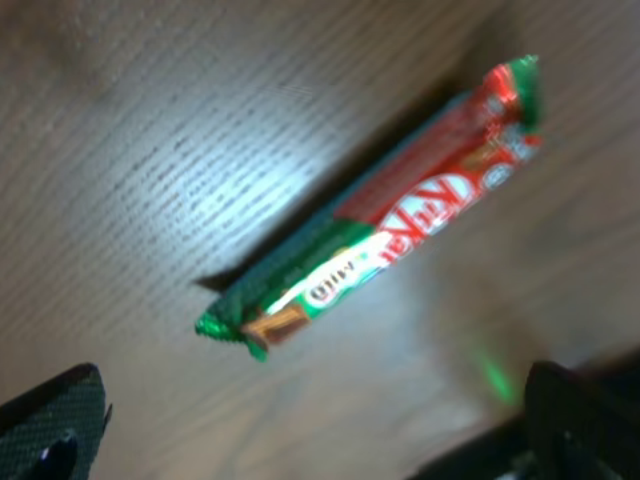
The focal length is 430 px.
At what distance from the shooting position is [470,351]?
24.9 cm

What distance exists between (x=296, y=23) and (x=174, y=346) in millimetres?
139

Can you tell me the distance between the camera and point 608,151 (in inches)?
6.91

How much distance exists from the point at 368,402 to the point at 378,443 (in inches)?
2.39

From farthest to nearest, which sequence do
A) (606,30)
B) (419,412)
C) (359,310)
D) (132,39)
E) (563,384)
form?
(419,412), (359,310), (606,30), (132,39), (563,384)

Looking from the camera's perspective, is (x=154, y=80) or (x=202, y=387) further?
(x=202, y=387)

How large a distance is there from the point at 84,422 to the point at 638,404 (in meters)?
0.347

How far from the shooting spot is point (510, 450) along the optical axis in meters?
0.342

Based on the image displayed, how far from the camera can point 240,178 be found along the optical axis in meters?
0.142

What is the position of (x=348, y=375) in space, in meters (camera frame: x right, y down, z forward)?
(0.015, 0.073, 0.235)

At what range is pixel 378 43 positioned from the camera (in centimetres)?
12.5

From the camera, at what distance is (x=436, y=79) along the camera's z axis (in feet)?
0.450

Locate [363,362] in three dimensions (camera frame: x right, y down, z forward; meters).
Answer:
(0.023, 0.065, 0.230)

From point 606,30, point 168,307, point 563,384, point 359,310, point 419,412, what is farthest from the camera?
point 419,412

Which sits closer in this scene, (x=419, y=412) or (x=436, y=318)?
(x=436, y=318)

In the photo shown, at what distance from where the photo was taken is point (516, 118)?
5.24 inches

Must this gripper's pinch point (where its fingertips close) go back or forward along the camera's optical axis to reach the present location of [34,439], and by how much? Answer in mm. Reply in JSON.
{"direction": "back", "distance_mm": 22}

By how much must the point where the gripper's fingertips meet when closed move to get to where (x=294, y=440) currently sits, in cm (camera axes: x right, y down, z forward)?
(-1.3, 9.0, 17.3)

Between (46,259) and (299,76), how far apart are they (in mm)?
104

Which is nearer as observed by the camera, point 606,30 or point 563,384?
point 563,384

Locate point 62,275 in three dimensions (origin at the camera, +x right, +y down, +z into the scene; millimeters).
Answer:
(-91, 12, 149)

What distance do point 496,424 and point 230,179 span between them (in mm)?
295

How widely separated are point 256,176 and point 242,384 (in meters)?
0.121

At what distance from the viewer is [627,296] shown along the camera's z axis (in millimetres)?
253

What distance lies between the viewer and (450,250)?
0.190m

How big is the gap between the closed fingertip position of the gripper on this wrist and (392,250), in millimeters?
67

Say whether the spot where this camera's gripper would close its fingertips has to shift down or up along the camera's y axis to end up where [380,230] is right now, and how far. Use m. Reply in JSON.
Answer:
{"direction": "up", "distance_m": 0.038}
